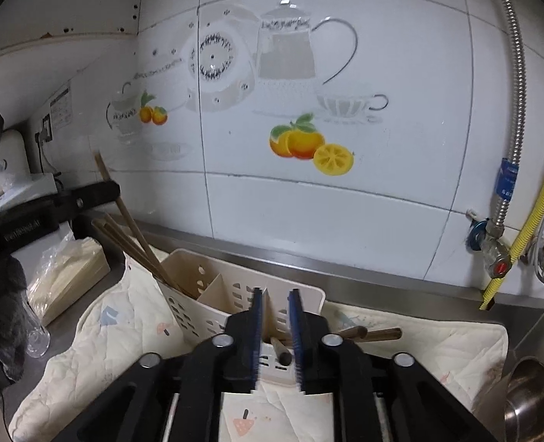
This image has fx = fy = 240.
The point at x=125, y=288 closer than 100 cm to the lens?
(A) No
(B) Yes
(B)
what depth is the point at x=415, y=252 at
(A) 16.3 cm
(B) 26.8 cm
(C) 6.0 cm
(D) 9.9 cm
(B)
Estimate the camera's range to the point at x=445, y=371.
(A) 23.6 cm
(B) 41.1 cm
(A)
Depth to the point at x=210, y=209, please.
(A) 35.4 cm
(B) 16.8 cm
(A)
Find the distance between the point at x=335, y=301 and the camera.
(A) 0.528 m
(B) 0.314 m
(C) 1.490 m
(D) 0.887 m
(B)
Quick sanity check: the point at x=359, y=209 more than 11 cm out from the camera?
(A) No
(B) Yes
(B)
